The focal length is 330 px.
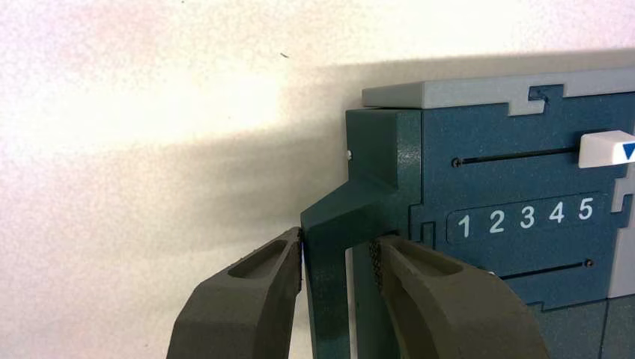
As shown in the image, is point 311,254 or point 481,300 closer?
point 481,300

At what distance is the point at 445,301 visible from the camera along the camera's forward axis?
79 mm

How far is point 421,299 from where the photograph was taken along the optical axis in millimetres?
89

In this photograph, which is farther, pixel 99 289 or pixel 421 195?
pixel 99 289

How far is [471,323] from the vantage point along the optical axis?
0.071 m

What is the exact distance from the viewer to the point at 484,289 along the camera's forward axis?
3.11 inches

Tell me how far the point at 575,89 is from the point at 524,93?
0.074ft

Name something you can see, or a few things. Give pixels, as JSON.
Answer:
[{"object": "teal end handle", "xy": [329, 254]}]

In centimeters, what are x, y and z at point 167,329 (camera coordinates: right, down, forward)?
(-9.1, 9.1, 19.7)

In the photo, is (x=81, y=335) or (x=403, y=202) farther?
(x=81, y=335)

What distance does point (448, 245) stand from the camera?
0.437 ft

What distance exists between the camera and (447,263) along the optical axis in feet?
0.317

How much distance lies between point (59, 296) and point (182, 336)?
16.8 centimetres

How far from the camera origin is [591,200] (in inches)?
5.51

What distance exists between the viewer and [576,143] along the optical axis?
0.442 feet

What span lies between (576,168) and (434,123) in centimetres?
6.8

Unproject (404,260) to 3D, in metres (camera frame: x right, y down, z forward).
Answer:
(0.028, 0.026, 0.104)

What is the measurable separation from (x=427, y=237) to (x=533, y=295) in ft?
0.200
